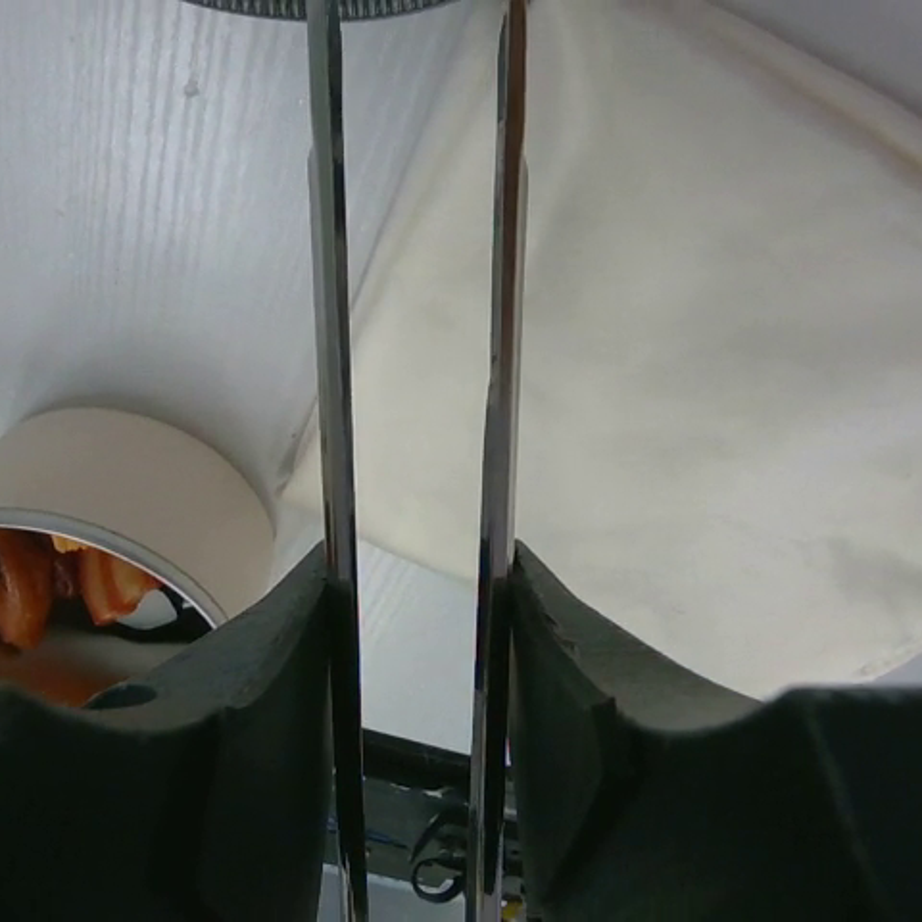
To get the cream cloth at (782, 423) out of the picture by the shortest sideways route, do I slide it left or right? right
If this photo were placed immediately to the right of another photo, would the cream cloth at (782, 423) be closer to the join than to this photo's outer edge? no
